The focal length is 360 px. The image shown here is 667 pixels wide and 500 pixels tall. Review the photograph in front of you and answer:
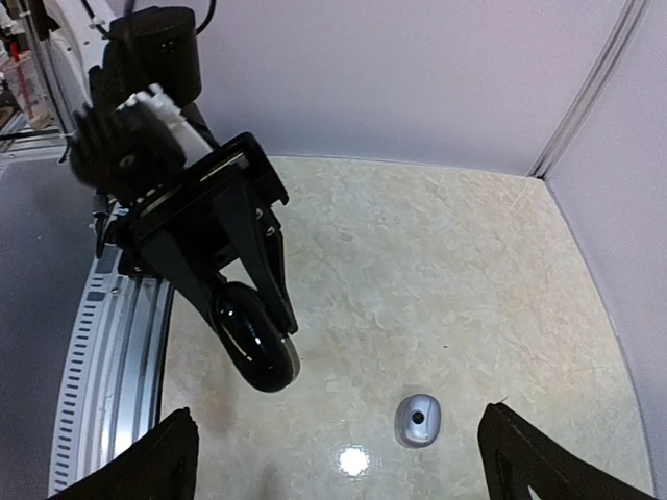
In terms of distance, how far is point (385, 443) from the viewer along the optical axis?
35.7 cm

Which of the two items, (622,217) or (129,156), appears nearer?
(129,156)

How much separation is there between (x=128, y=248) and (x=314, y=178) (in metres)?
0.427

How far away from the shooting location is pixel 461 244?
544 mm

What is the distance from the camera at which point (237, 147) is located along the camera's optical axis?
0.187 m

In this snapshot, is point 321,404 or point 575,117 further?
point 575,117

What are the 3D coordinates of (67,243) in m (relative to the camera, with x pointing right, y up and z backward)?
(-0.415, 0.008, -0.443)

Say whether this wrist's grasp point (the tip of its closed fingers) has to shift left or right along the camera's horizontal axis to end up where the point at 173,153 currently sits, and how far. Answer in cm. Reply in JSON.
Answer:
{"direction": "left", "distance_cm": 6.8}

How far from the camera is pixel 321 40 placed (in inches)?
19.33

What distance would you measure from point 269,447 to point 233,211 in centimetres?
29.0

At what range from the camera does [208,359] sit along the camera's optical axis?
387 mm

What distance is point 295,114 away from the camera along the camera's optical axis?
1.978 feet

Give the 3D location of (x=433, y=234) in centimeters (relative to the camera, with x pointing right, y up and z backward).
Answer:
(15.5, 2.2, -54.9)

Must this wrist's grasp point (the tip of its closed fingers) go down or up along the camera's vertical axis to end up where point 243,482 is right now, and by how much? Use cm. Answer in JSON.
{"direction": "down", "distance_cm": 19.5}

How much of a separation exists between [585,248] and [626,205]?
0.132 metres

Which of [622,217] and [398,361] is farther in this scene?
[622,217]

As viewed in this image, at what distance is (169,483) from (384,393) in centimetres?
35.0

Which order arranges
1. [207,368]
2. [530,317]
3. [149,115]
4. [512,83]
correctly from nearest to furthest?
1. [149,115]
2. [207,368]
3. [530,317]
4. [512,83]

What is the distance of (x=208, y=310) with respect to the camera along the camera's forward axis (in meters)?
0.157

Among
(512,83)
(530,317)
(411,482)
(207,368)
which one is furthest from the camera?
(512,83)

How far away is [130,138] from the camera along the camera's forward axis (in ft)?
0.353

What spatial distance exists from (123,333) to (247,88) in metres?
0.430

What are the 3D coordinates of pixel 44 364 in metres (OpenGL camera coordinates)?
(-0.376, -0.149, -0.336)

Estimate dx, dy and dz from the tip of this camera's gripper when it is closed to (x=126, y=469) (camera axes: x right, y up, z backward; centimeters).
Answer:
(-4.7, 0.4, 3.5)

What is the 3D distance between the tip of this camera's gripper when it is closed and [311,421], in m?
0.305

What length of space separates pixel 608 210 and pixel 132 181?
72.3 cm

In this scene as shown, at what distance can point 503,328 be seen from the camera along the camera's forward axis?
463mm
